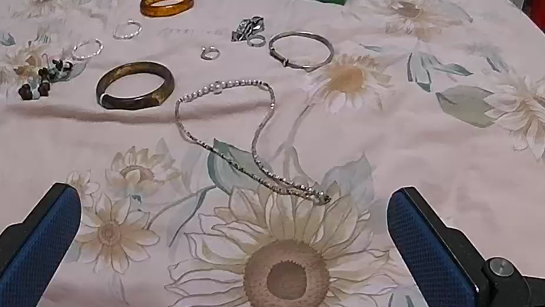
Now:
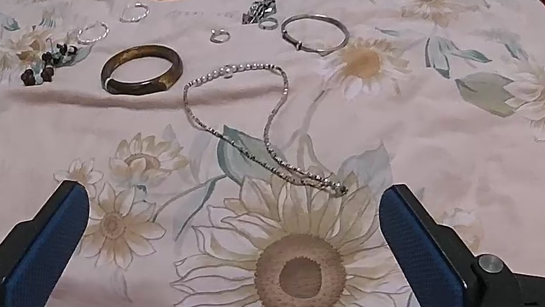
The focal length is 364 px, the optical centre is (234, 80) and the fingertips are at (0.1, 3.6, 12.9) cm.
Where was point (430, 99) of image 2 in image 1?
[411, 112]
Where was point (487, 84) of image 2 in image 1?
[467, 97]
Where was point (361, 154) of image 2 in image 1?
[344, 165]
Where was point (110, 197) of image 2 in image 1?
[107, 206]
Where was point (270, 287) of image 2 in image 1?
[258, 289]
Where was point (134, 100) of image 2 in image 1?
[129, 114]
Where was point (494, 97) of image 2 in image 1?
[474, 109]
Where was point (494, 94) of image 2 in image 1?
[474, 107]
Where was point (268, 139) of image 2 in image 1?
[256, 151]
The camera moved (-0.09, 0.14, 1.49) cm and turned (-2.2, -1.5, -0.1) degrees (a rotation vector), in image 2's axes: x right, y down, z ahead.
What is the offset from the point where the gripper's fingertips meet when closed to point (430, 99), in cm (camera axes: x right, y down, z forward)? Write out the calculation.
In image 1: (411, 112)
Lens distortion: too large to triangulate
Depth by eye ≈ 25.7 cm
Right of the camera ≈ 15.5 cm
Down from the camera ≈ 1.5 cm
Offset = (right, down, depth) - fingertips = (15.5, 1.5, 25.7) - (0.1, 3.6, 12.9) = (15.4, -2.1, 12.8) cm
If I closed now, would that point be between the fingertips? no
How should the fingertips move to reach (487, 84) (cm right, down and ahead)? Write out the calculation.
In image 1: (467, 97)
Lens distortion: too large to triangulate
Depth by eye ≈ 25.6 cm
Right of the camera ≈ 21.7 cm
Down from the camera ≈ 0.4 cm
Offset = (right, down, depth) - fingertips = (21.7, 0.4, 25.6) - (0.1, 3.6, 12.9) = (21.6, -3.2, 12.7) cm
If I closed now, would that point be between the fingertips? no
